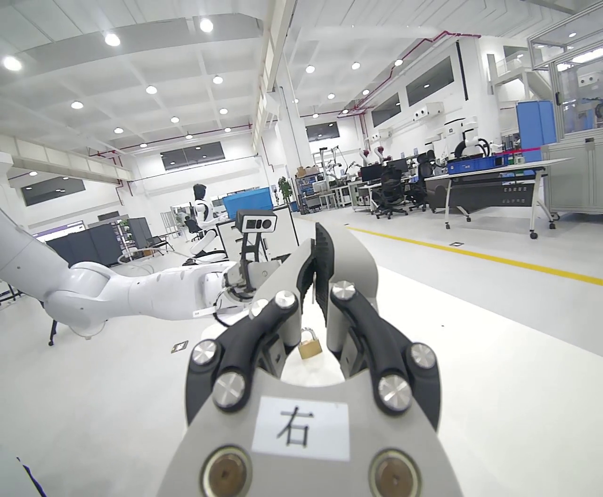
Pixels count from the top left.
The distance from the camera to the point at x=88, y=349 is 2285 mm.
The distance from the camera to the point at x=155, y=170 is 6347 mm.
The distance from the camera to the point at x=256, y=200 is 2415 mm.
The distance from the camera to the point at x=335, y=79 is 5451 mm.
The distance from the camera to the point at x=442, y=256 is 2328 mm.
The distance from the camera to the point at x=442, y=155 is 4426 mm.
